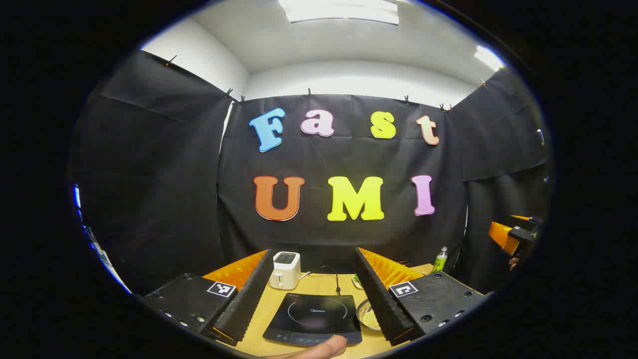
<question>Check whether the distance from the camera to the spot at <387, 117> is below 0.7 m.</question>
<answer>No</answer>
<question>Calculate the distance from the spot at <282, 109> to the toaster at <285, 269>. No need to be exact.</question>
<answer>1.11 m</answer>
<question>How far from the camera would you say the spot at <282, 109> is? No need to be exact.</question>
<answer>1.02 m</answer>
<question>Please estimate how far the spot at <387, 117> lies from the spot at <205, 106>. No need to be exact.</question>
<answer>1.27 m</answer>
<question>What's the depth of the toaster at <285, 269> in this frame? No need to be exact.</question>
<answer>0.54 m</answer>
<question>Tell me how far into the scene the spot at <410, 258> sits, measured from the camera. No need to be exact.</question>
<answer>0.74 m</answer>
